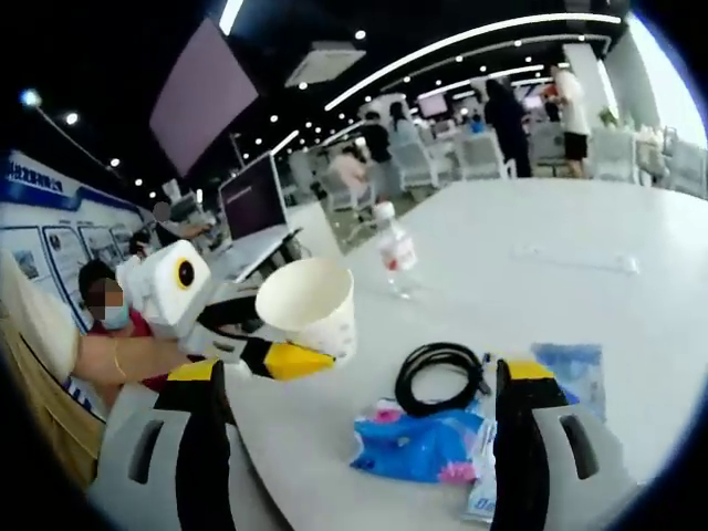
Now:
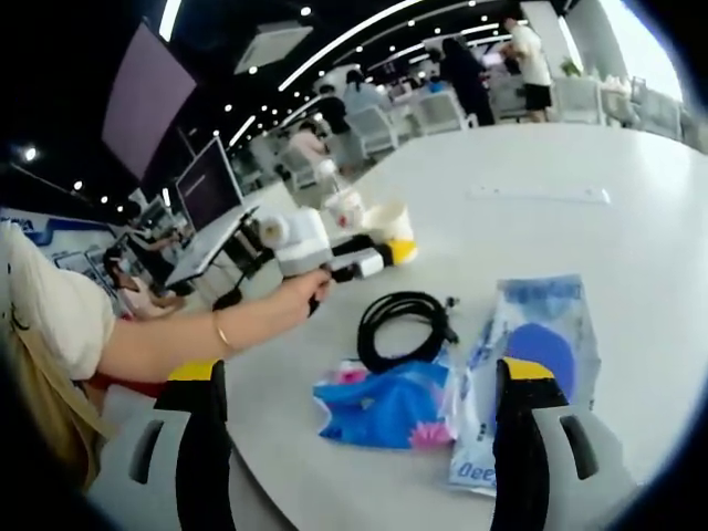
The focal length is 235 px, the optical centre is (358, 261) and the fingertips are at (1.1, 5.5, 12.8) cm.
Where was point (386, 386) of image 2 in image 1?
[424, 429]
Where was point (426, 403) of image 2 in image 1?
[458, 446]
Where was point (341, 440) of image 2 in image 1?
[371, 471]
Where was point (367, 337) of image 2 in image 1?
[406, 381]
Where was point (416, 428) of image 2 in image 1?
[446, 466]
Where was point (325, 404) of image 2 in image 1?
[361, 438]
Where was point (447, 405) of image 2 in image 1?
[476, 449]
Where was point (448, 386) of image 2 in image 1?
[480, 434]
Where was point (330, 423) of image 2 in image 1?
[361, 454]
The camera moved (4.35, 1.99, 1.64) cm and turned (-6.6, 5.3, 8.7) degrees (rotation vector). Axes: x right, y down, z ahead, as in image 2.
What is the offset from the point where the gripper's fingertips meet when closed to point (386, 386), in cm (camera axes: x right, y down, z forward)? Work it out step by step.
Match in image 1: (424, 429)
Lens distortion: too large to triangulate
Depth by eye ≈ 17.5 cm
Right of the camera ≈ 2.3 cm
Down from the camera ≈ 10.4 cm
From the fingertips = (right, down, depth) - fingertips = (2.3, 10.4, 17.5) - (1.1, 5.5, 12.8) = (1.2, 4.9, 4.7) cm
Between the fingers? no
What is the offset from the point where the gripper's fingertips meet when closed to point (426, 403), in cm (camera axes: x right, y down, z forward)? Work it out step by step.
Match in image 1: (458, 446)
Lens distortion: too large to triangulate
Depth by eye ≈ 15.4 cm
Right of the camera ≈ 5.3 cm
Down from the camera ≈ 11.1 cm
From the fingertips = (right, down, depth) - fingertips = (5.3, 11.1, 15.4) - (1.1, 5.5, 12.8) = (4.2, 5.6, 2.6) cm
Between the fingers? no
